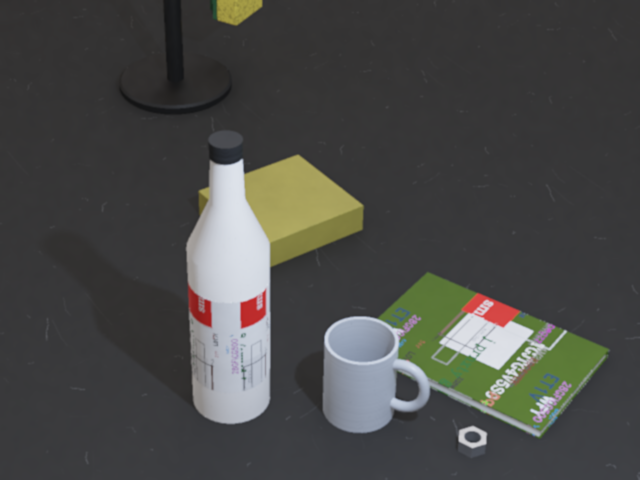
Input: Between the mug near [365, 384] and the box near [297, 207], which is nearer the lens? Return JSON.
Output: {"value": "mug"}
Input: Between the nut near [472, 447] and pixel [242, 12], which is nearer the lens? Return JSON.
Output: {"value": "nut near [472, 447]"}
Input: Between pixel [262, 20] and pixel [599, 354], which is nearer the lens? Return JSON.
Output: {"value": "pixel [599, 354]"}
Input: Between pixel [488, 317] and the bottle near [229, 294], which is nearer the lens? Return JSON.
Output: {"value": "bottle near [229, 294]"}
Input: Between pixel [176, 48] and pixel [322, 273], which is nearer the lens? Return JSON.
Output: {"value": "pixel [322, 273]"}
